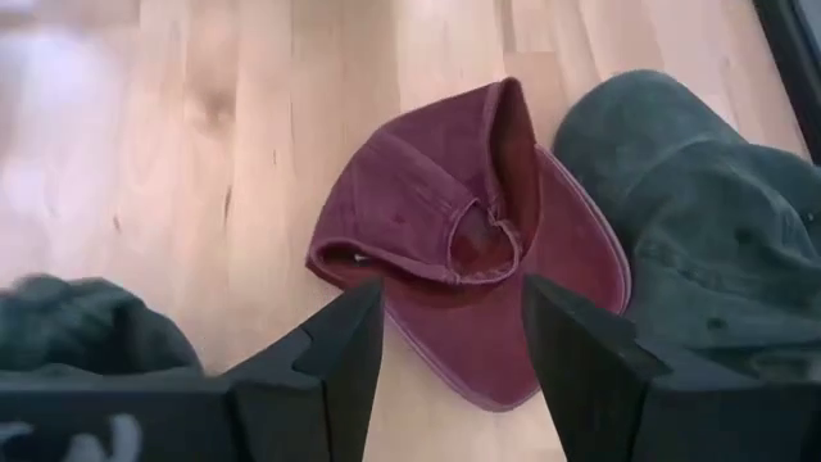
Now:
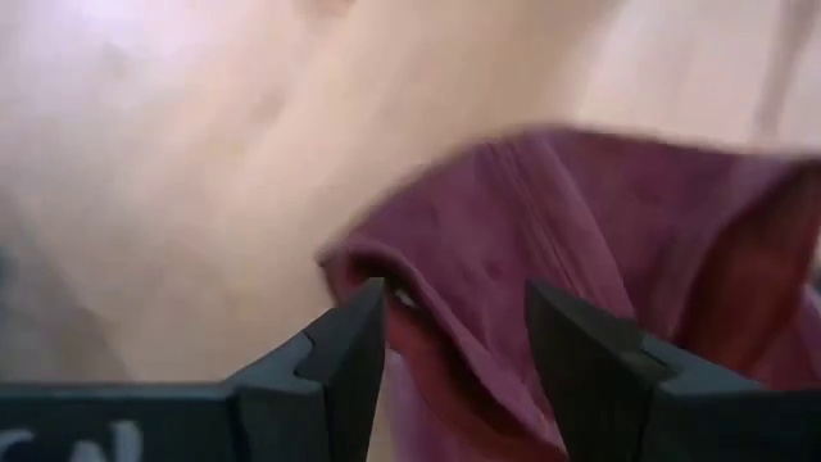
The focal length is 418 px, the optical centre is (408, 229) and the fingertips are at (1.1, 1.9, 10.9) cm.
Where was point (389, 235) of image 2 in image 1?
[334, 231]
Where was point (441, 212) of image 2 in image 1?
[355, 204]
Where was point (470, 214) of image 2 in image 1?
[371, 198]
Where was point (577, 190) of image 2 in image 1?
[418, 150]
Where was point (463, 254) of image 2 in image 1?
[379, 220]
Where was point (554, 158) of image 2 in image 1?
[396, 140]
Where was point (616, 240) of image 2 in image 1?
[451, 168]
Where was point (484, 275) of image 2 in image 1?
[395, 224]
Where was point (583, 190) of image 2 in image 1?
[420, 149]
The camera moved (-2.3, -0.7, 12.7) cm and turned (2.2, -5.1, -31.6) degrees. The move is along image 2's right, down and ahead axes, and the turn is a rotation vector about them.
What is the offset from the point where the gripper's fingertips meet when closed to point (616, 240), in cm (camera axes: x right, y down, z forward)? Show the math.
Same point in image 1: (451, 168)
Lens distortion: small
Without the rotation = (451, 168) rotated by (-2.2, 5.1, 31.6) degrees = (509, 225)
Disparity in x = 509 - 616 = -107 px
Pixels from centre = 509 - 408 = 101 px
Depth = (focal length * move right - pixels from centre * move ahead) / disparity = (418 * (-2.3) - 101 * 12.7) / (-107) = (-961.4 - 1282.7) / (-107) = -2244.1 / (-107) = 21.0 cm
Right of the camera = (x - centre x) * depth / focal length = (616 - 408) * 21.0 / 418 = 10.4 cm
Down from the camera = (y - centre y) * depth / focal length = (240 - 229) * 21.0 / 418 = 0.6 cm
From the fingertips = (right, down, depth) - fingertips = (10.4, 0.6, 21.0) - (1.1, 1.9, 10.9) = (9.3, -1.3, 10.1) cm
Between the fingers? no
